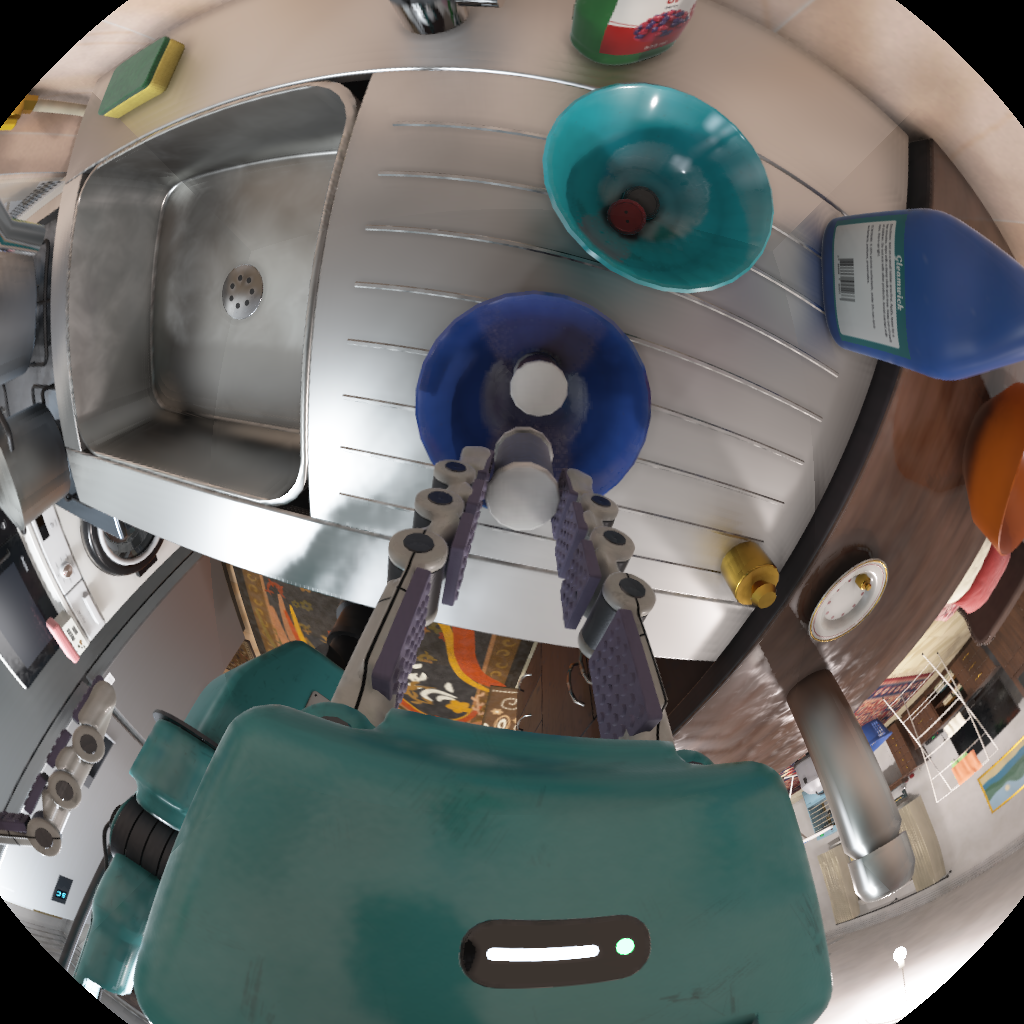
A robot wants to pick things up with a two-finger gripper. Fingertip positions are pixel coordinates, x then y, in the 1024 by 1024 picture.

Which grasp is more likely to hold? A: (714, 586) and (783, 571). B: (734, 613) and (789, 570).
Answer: A

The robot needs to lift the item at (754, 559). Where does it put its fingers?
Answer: [[720, 596], [779, 551]]

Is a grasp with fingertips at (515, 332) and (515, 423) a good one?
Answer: Yes

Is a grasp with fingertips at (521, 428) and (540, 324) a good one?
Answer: Yes

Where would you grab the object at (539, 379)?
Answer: [[495, 385], [580, 374]]

